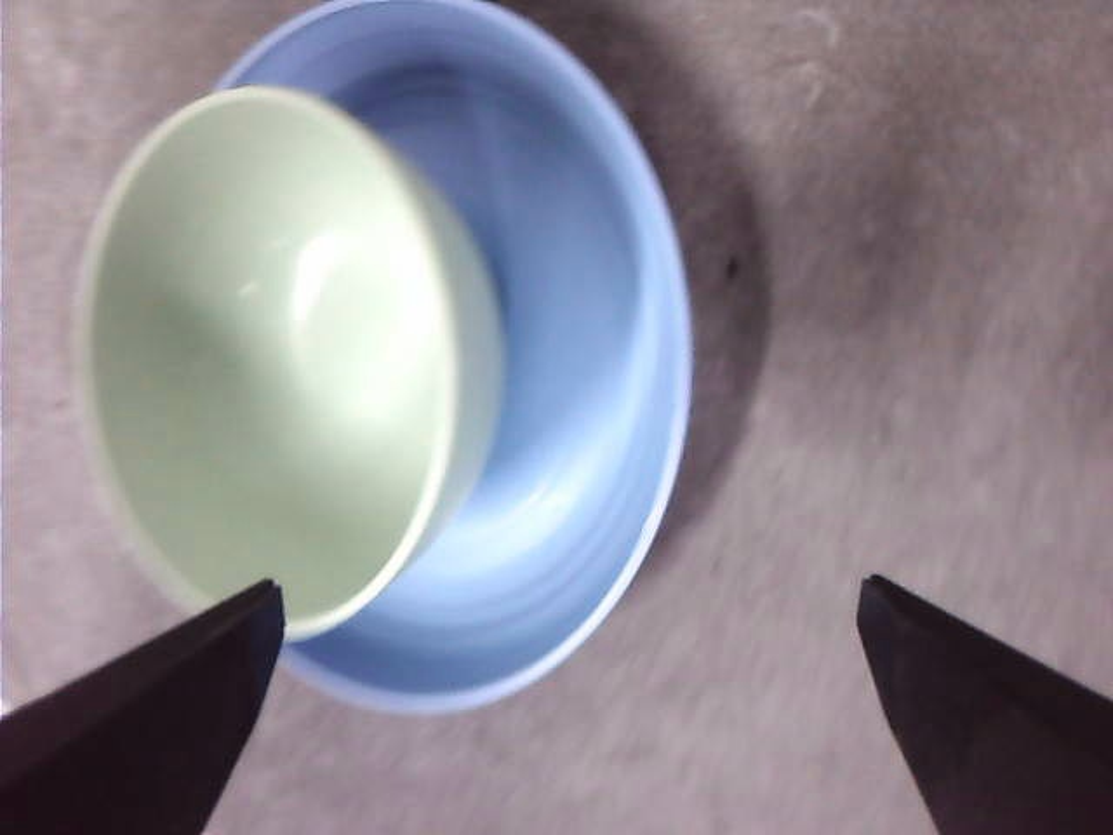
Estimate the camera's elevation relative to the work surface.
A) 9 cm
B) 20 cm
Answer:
B
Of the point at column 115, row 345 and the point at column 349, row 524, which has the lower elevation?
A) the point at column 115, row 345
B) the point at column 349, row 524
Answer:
B
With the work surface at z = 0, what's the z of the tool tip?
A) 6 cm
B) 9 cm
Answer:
B
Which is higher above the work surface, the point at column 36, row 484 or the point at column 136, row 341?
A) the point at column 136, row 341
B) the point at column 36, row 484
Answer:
A
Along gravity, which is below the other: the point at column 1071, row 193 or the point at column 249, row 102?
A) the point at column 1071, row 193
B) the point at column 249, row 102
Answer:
A
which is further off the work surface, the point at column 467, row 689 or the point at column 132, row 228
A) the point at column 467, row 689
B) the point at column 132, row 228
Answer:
B
